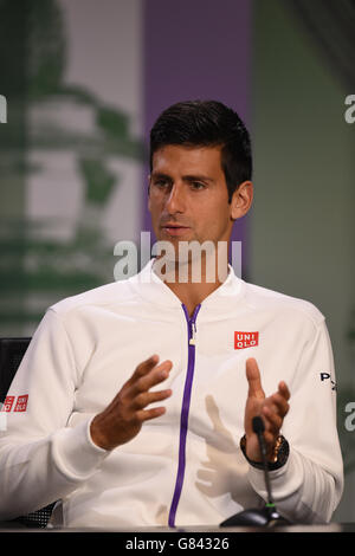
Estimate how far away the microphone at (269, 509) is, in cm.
598.3
